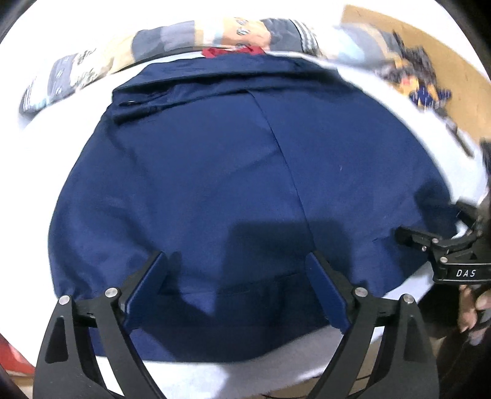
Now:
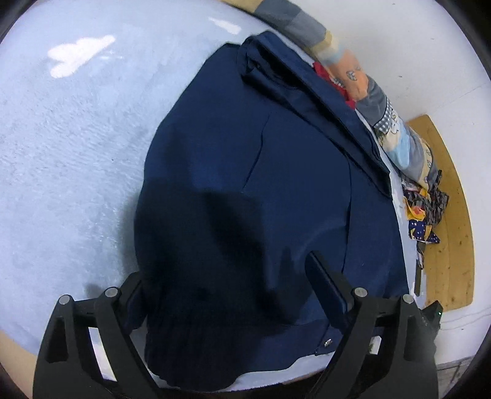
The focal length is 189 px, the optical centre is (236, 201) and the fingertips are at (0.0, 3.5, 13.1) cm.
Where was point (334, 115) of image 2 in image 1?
[218, 74]
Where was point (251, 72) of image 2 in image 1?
[113, 116]
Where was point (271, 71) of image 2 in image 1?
[145, 96]
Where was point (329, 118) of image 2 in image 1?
[218, 80]
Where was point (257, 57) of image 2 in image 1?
[124, 98]
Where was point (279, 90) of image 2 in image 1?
[149, 104]
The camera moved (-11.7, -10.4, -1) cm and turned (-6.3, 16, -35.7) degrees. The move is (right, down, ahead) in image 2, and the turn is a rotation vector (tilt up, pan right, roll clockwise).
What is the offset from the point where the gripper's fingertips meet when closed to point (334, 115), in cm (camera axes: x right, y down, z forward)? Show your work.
Match in image 1: (218, 74)
Lens distortion: too large to triangulate
Estimated depth ≈ 24.1 cm
Right of the camera ≈ 15.2 cm
Down from the camera ≈ -13.4 cm
From the fingertips = (right, down, depth) - fingertips = (15.2, -13.4, 24.1) - (0.0, 3.5, 13.1) = (15.2, -16.9, 11.0) cm
If I closed now, would that point be between the fingertips? no
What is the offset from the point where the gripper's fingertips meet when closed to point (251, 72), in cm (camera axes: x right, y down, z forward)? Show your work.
Match in image 1: (113, 116)
Lens distortion: too large to triangulate
Estimated depth ≈ 17.1 cm
Right of the camera ≈ 1.6 cm
Down from the camera ≈ -14.1 cm
From the fingertips = (right, down, depth) - fingertips = (1.6, -14.1, 17.1) - (0.0, 3.5, 13.1) = (1.6, -17.6, 4.0) cm
If I closed now, would that point be between the fingertips? no
